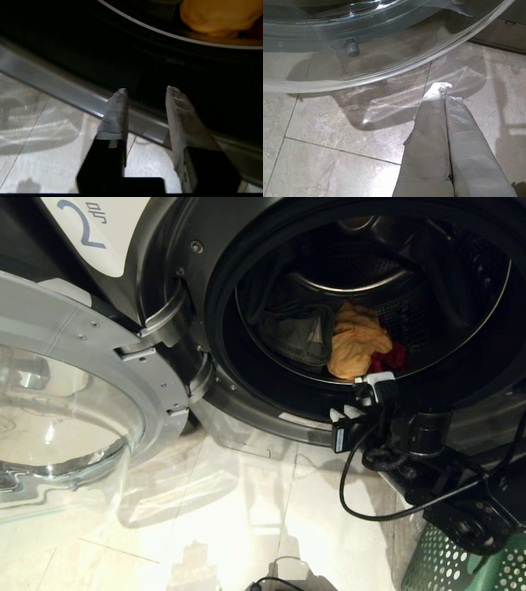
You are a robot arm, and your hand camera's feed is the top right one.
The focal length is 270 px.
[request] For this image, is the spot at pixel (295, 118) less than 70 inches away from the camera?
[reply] yes
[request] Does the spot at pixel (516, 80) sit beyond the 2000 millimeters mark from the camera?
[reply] no
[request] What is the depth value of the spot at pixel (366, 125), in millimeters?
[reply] 748 millimeters
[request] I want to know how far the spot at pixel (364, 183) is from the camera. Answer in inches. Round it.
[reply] 28 inches
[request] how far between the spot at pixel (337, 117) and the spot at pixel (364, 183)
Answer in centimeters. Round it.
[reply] 19 centimeters
